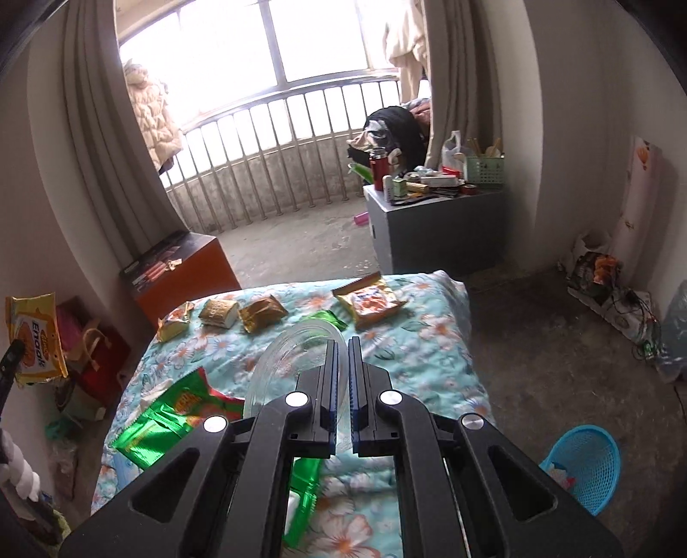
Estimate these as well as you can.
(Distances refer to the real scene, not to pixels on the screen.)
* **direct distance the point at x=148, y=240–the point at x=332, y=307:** 134 cm
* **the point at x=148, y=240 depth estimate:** 120 cm
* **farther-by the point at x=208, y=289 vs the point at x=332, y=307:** 60 cm
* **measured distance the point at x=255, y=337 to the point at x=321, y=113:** 200 cm
